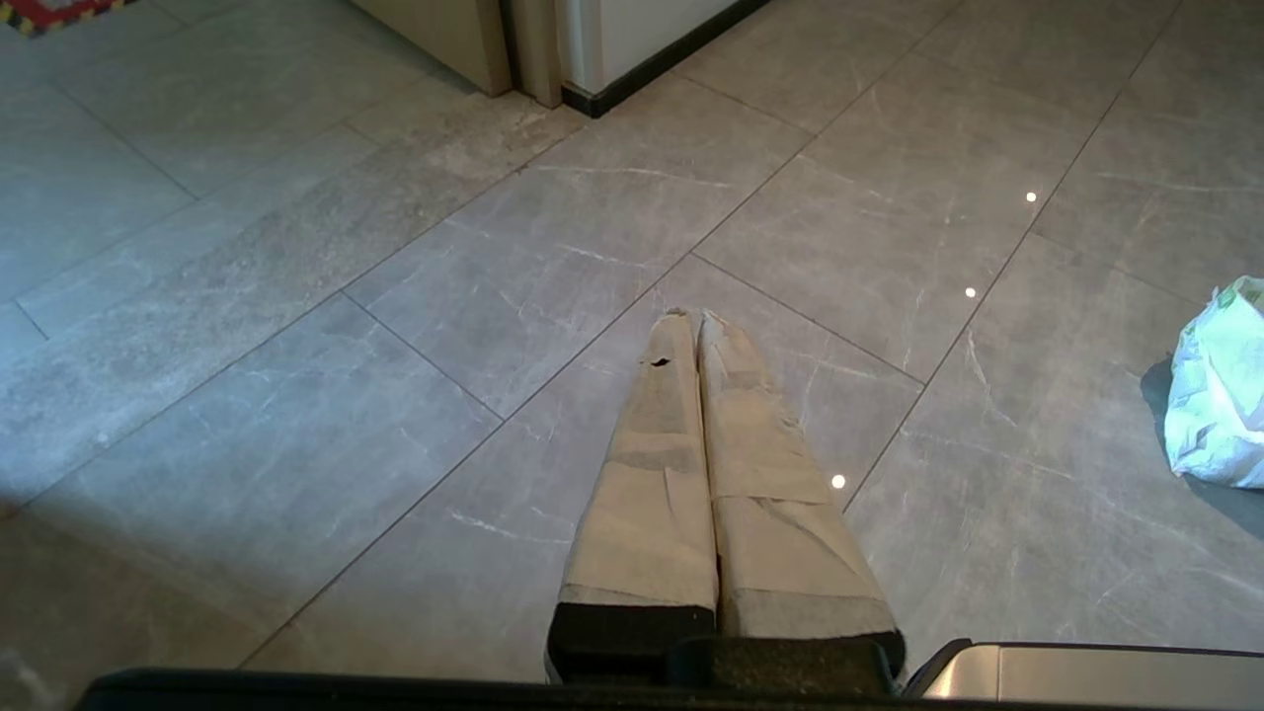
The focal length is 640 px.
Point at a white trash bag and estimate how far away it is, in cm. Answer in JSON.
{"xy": [1213, 426], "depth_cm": 76.4}
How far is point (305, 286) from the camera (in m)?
1.001
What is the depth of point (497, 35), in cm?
121.6
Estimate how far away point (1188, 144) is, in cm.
122.3
